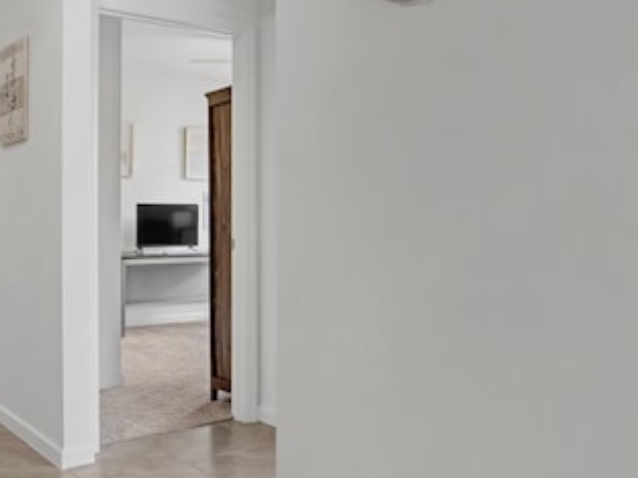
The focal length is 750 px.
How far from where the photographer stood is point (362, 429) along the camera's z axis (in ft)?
5.72

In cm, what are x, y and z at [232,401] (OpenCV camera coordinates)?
(-48, 88, 412)

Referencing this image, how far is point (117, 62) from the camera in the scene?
14.8ft

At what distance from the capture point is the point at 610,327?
1.27 meters

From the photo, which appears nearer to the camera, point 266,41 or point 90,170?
point 90,170

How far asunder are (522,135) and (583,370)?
0.42m

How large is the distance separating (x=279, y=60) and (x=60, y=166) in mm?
1565

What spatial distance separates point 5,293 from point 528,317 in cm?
312

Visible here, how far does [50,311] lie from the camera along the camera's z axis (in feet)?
10.7

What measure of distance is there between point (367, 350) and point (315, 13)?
83cm

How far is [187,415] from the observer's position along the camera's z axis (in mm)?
4032

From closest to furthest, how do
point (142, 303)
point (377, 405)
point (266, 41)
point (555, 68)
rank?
point (555, 68) → point (377, 405) → point (266, 41) → point (142, 303)

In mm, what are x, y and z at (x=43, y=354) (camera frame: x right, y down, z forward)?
(-1249, 522, 3344)

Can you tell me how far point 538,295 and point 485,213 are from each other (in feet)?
0.61

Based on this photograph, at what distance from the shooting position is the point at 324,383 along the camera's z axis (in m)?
1.85

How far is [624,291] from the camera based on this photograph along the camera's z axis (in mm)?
1247

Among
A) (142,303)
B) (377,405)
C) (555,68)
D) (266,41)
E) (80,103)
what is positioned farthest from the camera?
(142,303)

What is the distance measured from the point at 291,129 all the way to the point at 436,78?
1.63ft

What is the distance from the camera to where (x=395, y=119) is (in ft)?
5.37

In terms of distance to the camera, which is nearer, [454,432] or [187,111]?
[454,432]

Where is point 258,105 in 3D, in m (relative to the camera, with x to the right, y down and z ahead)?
(-0.32, -0.70, 3.85)

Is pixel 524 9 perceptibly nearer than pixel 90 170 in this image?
Yes

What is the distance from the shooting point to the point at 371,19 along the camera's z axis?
5.54ft
